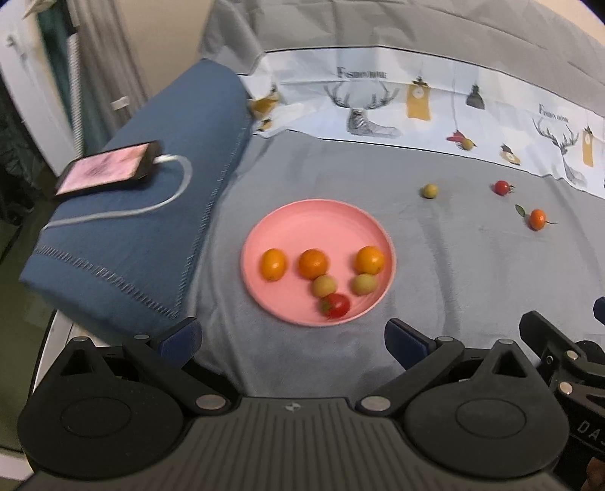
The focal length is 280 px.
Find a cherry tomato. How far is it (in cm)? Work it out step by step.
Pixel: (335, 306)
Edge pixels: (320, 305), (350, 305)
Size in the image = 350 - 320 = 30 px
Physical size: about 3.5 cm
Depth = focal length * physical size / size in the image = 280 * 3.5 / 30 = 32.7 cm
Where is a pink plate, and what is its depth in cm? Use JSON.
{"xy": [332, 227], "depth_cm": 40.9}
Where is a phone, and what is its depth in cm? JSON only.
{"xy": [120, 167], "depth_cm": 27.9}
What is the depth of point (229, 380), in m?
0.300
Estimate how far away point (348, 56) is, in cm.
55.0
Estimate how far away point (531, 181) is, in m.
0.454
